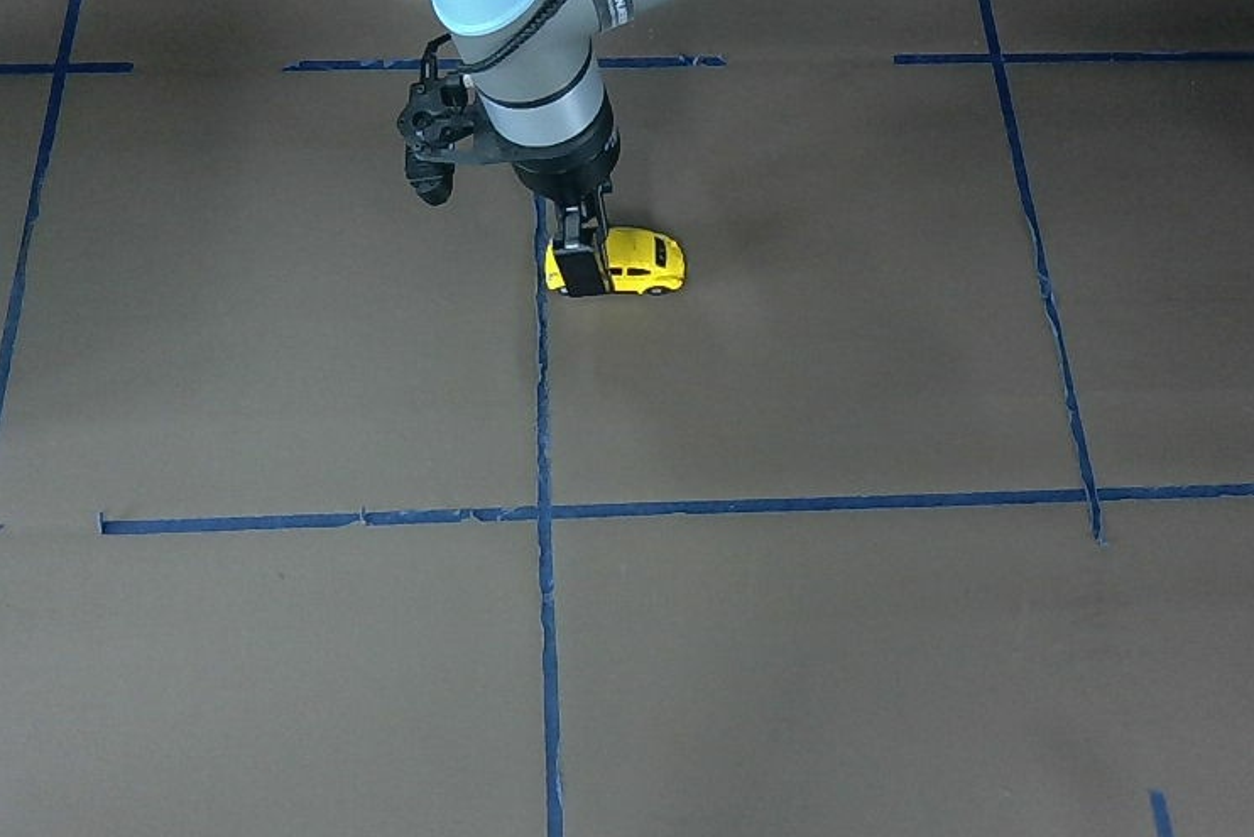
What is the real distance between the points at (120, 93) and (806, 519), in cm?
65.5
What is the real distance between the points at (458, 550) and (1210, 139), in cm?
72.1
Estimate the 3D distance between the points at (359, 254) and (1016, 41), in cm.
59.7
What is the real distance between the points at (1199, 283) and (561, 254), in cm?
52.2
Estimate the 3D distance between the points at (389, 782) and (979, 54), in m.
0.76
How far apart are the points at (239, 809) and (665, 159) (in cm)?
57.7
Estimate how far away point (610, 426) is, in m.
0.86
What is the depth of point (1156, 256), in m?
0.94
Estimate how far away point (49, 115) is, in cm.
95.7
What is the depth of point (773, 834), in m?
0.75
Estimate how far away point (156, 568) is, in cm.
80.8
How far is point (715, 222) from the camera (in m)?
0.94
